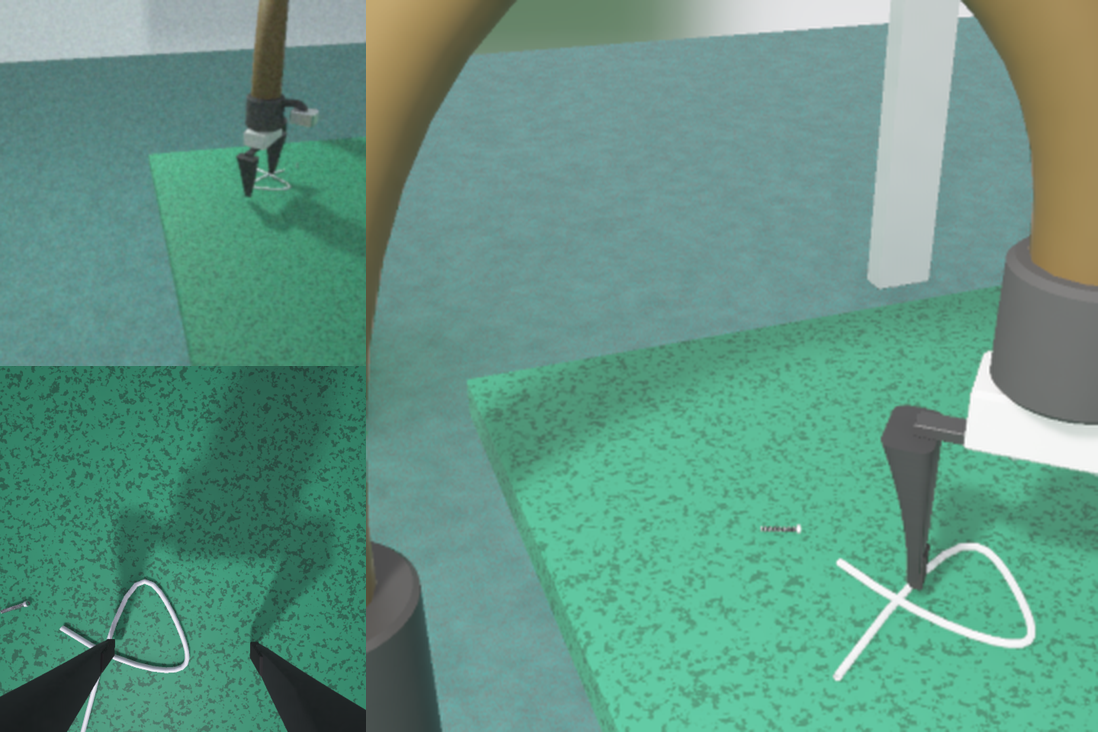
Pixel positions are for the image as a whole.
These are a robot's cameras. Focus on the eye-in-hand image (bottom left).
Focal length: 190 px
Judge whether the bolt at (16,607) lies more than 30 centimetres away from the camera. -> nope
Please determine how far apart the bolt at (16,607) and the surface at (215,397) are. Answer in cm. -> ~22.1 centimetres
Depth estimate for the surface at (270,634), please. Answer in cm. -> ~14.2 centimetres
